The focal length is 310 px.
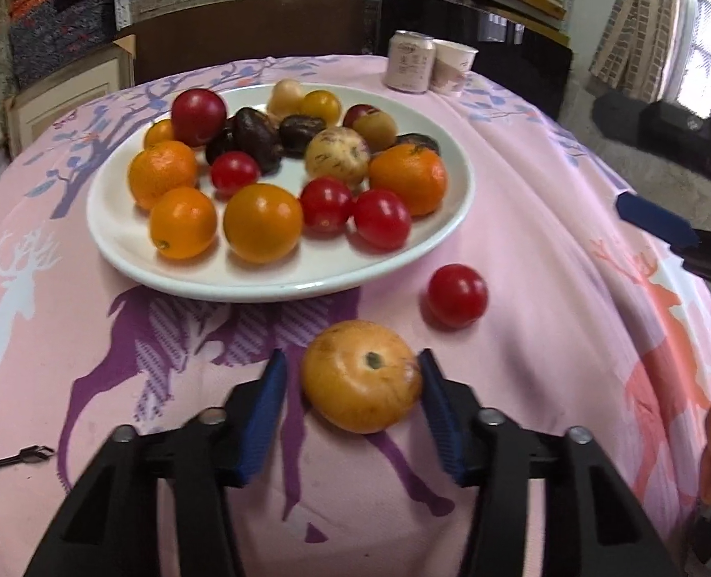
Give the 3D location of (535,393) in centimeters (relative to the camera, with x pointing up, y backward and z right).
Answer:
(-5.2, -13.0, 8.9)

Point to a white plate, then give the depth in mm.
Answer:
[116, 230], 135 mm

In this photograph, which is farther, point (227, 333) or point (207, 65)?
point (207, 65)

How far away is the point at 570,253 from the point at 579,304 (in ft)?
0.155

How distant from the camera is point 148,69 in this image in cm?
69.8

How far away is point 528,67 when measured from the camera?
0.950 meters

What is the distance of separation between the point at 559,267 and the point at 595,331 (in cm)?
5.2

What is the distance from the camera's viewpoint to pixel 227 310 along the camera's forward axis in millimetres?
143

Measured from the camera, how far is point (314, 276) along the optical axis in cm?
14.8

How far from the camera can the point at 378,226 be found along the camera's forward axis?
0.477 feet

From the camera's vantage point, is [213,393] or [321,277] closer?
[213,393]

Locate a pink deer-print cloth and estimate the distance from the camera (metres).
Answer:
(533, 377), 0.135 metres

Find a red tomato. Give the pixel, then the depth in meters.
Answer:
[456,295], 0.135 meters

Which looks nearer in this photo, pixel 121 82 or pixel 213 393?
pixel 213 393

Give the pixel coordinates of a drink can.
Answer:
(410, 62)

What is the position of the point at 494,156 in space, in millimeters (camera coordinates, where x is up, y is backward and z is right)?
(132, -273, 141)

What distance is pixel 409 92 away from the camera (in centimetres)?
38.3

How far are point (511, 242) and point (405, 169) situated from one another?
95mm

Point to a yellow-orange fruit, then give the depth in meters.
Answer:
(361, 377), 0.100 meters

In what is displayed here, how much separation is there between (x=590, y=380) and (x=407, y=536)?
12.4 centimetres

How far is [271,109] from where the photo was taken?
0.775 feet

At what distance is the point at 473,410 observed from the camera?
0.081 m

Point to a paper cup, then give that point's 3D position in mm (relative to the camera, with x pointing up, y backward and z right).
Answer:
(452, 65), at (325, -355, 144)
